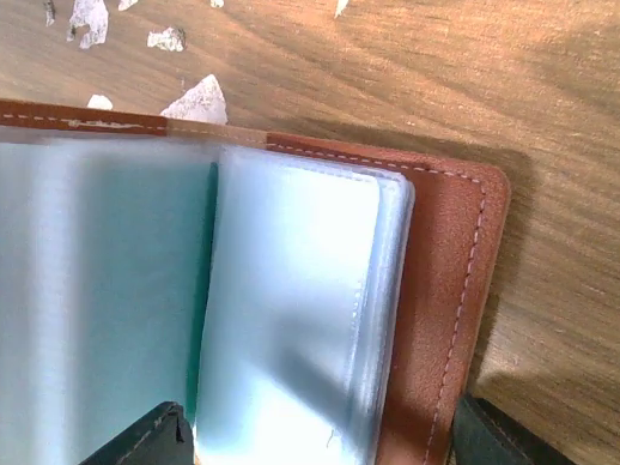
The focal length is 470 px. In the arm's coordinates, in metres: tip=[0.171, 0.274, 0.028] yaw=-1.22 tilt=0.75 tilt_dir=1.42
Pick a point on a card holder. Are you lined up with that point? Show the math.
Card holder: at (97, 263)
Spot straight below the gripper: (332, 421)
Offset right in the picture ≈ -0.035 m
Offset up in the picture ≈ 0.034 m
Picture right, in the arm's axes = (cos(yaw), sin(yaw)) = (cos(-1.22), sin(-1.22)) = (0.344, -0.939)
Picture up, in the arm's axes = (-sin(yaw), cos(yaw)) = (0.939, 0.344)
Move = offset right × picture right + offset up × picture up = -0.035 × (0.344, -0.939) + 0.034 × (0.939, 0.344) = (0.020, 0.045) m
Target = tip + move = (0.171, 0.274) + (0.020, 0.045) = (0.191, 0.319) m
Length of the move = √(0.020² + 0.045²) = 0.049 m
Lined up (within 0.02 m)? 0.049 ≥ 0.02, so no
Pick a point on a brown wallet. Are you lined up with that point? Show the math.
Brown wallet: at (461, 197)
Spot straight below the gripper: (332, 421)
Offset right in the picture ≈ 0.022 m
Offset up in the picture ≈ 0.046 m
Picture right, in the arm's axes = (cos(yaw), sin(yaw)) = (cos(-1.22), sin(-1.22)) = (0.344, -0.939)
Picture up, in the arm's axes = (-sin(yaw), cos(yaw)) = (0.939, 0.344)
Move = offset right × picture right + offset up × picture up = 0.022 × (0.344, -0.939) + 0.046 × (0.939, 0.344) = (0.051, -0.005) m
Target = tip + move = (0.171, 0.274) + (0.051, -0.005) = (0.222, 0.269) m
Length of the move = √(0.051² + (-0.005)²) = 0.051 m
Lined up (within 0.02 m)? 0.051 ≥ 0.02, so no
